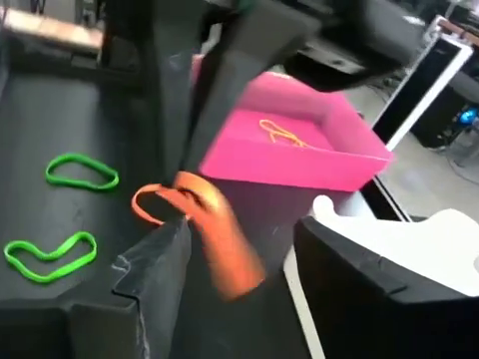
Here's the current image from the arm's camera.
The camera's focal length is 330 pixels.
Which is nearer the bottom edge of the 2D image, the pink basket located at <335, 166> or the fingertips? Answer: The fingertips
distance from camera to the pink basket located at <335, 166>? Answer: 39.8 cm
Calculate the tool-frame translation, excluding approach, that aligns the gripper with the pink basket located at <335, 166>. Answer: Right 13.6 cm and down 7.2 cm
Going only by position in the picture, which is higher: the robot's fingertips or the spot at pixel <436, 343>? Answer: The robot's fingertips
